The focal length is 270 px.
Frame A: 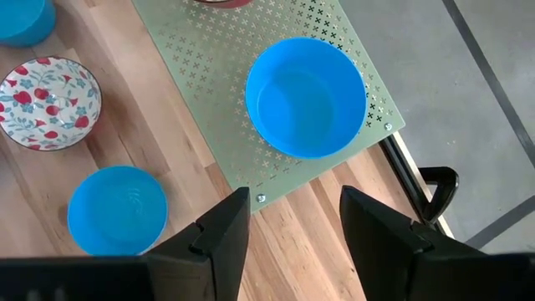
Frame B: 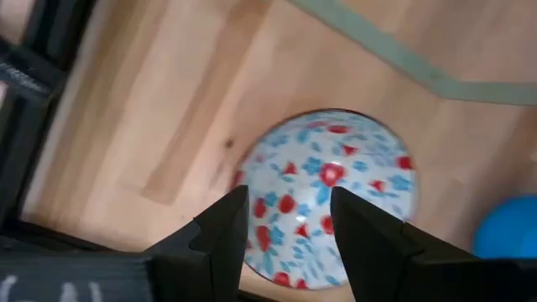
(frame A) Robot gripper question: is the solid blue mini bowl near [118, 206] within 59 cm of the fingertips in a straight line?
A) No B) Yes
B)
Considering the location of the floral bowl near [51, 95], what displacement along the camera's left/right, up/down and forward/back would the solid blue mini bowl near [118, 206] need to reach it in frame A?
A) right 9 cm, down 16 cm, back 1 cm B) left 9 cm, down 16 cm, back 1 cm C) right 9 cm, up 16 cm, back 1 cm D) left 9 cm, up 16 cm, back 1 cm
D)
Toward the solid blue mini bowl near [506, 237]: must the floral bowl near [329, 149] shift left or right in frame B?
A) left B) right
B)
